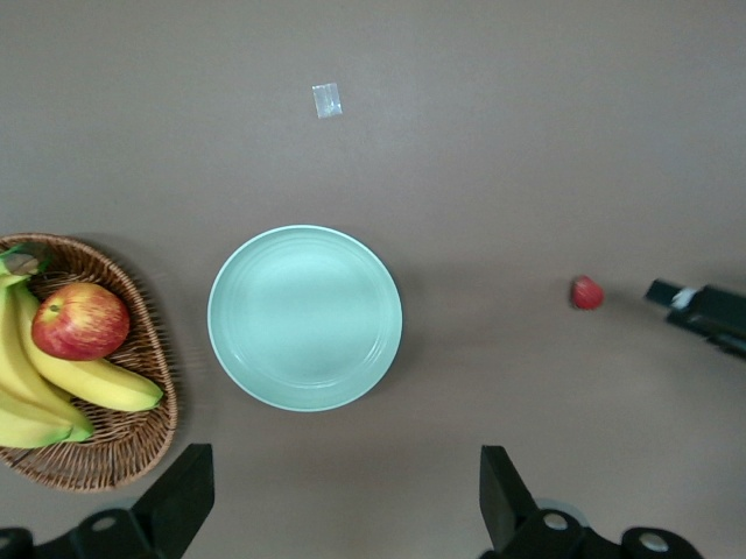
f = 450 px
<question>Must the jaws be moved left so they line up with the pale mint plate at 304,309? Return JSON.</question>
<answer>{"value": true}</answer>
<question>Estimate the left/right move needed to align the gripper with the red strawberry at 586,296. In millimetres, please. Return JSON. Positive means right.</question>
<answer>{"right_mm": 230}</answer>
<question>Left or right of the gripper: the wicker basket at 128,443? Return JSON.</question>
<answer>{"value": "left"}</answer>
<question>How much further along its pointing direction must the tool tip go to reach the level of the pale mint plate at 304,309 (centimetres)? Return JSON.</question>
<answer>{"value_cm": 31.7}</answer>
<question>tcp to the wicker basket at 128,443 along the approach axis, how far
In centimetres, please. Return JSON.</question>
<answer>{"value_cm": 31.7}</answer>
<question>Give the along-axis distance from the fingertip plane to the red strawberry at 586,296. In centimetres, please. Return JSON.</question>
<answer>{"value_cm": 31.1}</answer>
